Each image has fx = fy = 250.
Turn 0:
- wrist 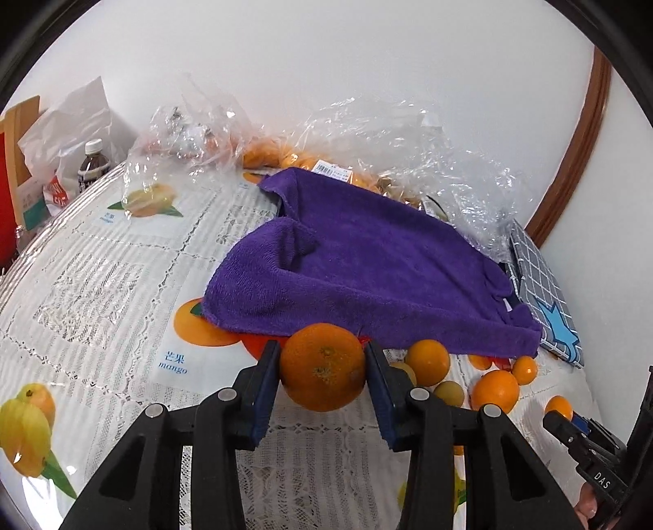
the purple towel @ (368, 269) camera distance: 24.0 centimeters
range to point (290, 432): 11.6 centimeters
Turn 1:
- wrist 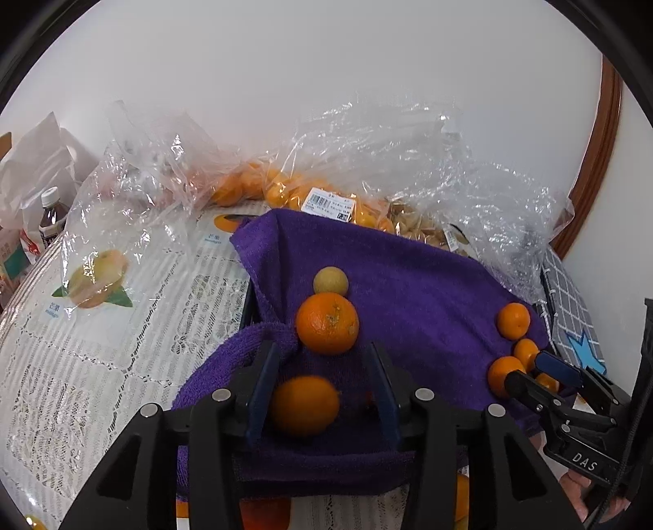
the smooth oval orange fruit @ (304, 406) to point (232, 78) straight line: 41.2 centimeters
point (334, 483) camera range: 9.4 centimeters
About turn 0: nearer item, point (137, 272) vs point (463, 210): Point (137, 272)
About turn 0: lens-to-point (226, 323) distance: 14.4 centimeters
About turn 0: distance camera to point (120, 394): 9.1 centimeters
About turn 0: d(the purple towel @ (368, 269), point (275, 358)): 15.7 centimeters
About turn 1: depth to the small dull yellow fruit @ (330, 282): 18.9 centimeters
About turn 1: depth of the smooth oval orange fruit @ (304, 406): 11.0 centimeters
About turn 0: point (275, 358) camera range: 10.4 centimeters
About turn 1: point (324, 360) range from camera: 16.0 centimeters
